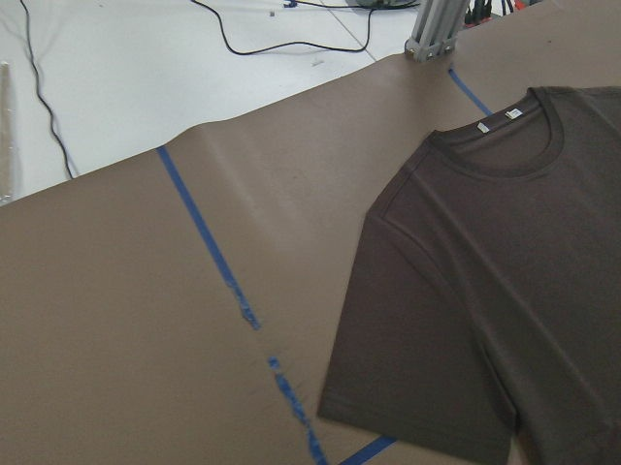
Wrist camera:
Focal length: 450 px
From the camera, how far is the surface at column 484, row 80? 62.4 centimetres
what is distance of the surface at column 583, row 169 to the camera 56.0 centimetres
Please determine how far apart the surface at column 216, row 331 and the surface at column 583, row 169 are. 48.1 centimetres
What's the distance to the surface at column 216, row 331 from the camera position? 43.2 centimetres
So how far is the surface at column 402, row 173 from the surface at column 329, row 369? 24.8 centimetres
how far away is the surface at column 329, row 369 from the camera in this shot 42.2 centimetres
